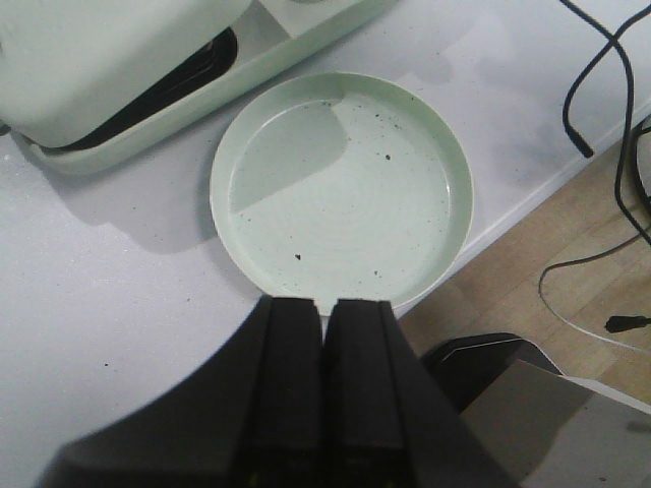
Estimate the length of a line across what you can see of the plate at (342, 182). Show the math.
True size ~ 18.4 cm
Edges: (211, 206), (470, 179)
Size in pixels = sqrt((470 - 211)**2 + (206 - 179)**2) = 260 px
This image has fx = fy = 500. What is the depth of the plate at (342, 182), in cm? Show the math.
Distance = focal length * true size / size in pixels = 500 * 18.4 / 260 = 35.4 cm
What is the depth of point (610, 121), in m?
0.40
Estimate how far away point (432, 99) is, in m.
0.40
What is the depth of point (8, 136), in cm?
36.8
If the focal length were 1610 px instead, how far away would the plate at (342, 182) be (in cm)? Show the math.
Distance = focal length * true size / size in pixels = 1610 * 18.4 / 260 = 113.9 cm
